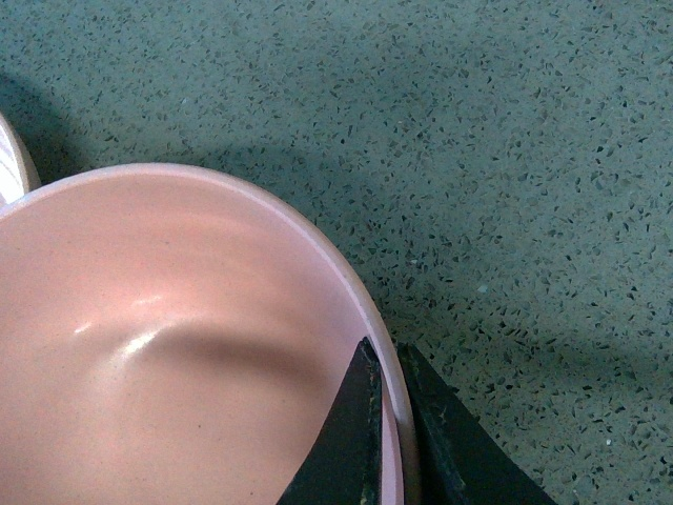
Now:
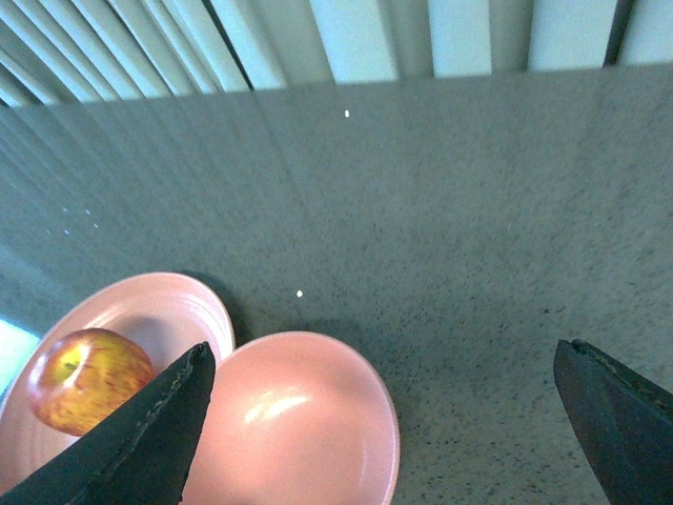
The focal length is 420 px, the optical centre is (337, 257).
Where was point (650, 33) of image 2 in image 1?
out of view
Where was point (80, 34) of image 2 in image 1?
out of view
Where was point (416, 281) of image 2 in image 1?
[421, 63]
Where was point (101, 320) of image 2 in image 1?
out of view
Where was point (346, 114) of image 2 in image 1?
out of view
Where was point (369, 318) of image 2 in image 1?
[325, 142]
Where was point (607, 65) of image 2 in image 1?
out of view
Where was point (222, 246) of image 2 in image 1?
[30, 15]
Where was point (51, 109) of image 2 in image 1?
out of view
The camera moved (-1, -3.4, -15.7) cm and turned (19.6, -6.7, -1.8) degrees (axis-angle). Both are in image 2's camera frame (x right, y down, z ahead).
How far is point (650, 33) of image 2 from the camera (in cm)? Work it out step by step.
In image 1: out of view, so can't triangulate
Depth ~ 36.5 cm
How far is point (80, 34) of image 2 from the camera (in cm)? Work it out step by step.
In image 1: out of view, so can't triangulate
Depth ~ 57.4 cm
